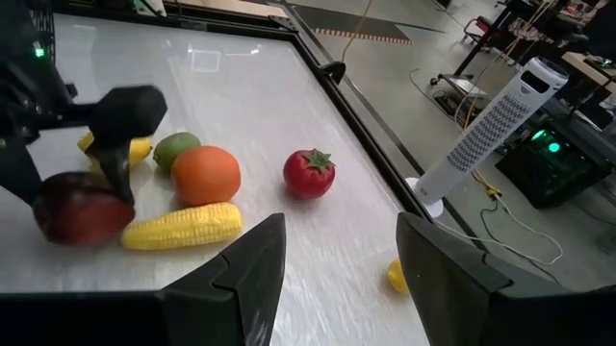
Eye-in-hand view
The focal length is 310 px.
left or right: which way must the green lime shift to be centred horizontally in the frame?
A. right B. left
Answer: A
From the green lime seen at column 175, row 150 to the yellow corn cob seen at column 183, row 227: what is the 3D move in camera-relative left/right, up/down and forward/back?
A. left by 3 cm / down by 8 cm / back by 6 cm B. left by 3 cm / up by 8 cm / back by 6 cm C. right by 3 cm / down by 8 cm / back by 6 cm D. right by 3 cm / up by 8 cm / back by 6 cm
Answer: C
